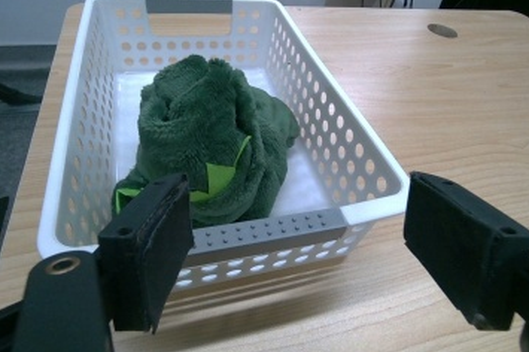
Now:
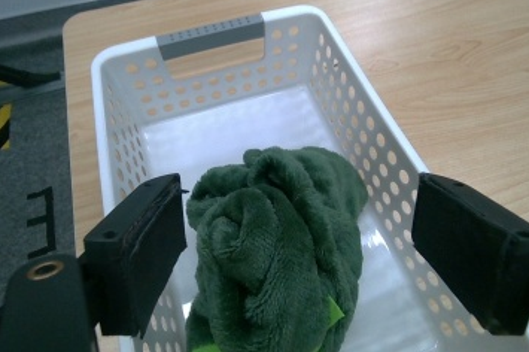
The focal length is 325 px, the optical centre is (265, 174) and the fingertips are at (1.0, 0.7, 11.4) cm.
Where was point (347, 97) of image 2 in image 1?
[295, 64]
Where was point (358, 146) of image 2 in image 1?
[301, 105]
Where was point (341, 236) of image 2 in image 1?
[268, 139]
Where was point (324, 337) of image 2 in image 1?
[234, 171]
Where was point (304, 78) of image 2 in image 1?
[262, 61]
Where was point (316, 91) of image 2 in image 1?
[270, 70]
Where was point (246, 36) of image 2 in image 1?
[217, 10]
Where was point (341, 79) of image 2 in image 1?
[291, 52]
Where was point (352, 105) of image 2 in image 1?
[298, 69]
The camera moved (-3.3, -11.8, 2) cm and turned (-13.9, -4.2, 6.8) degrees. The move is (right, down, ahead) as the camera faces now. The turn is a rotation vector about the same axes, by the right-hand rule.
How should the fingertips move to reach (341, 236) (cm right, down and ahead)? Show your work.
Same point in image 1: (268, 139)
Lens distortion: small
With the camera's turn undone = (268, 139) rotated by (13.9, 4.2, -6.8) degrees = (284, 54)
Shift in y = 54 - 236 = -182 px
Pixels from centre = 54 - 174 = -120 px
Depth = (focal length × move down - pixels from centre × move ahead) / shift = (325 × (-11.8) - (-120) × 2) / (-182) = (-3835 - (-240)) / (-182) = -3595 / (-182) = 19.8 cm
Right of the camera = (x - centre x) × depth / focal length = (341 - 265) × 19.8 / 325 = 4.6 cm
Down from the camera = (y - centre y) × depth / focal length = (236 - 174) × 19.8 / 325 = 3.8 cm
Offset = (right, down, depth) - fingertips = (4.6, 3.8, 19.8) - (1.0, 0.7, 11.4) = (3.6, 3.1, 8.4) cm
Between the fingers? no
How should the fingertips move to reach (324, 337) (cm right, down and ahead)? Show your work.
Same point in image 1: (234, 171)
Lens distortion: small
With the camera's turn undone = (234, 171) rotated by (13.9, 4.2, -6.8) degrees = (252, 93)
Shift in y = 93 - 337 = -244 px
Pixels from centre = 93 - 174 = -81 px
Depth = (focal length × move down - pixels from centre × move ahead) / shift = (325 × (-11.8) - (-81) × 2) / (-244) = (-3835 - (-162)) / (-244) = -3673 / (-244) = 15.1 cm
Right of the camera = (x - centre x) × depth / focal length = (324 - 265) × 15.1 / 325 = 2.7 cm
Down from the camera = (y - centre y) × depth / focal length = (337 - 174) × 15.1 / 325 = 7.6 cm
Offset = (right, down, depth) - fingertips = (2.7, 7.6, 15.1) - (1.0, 0.7, 11.4) = (1.7, 6.9, 3.7) cm
Between the fingers? no
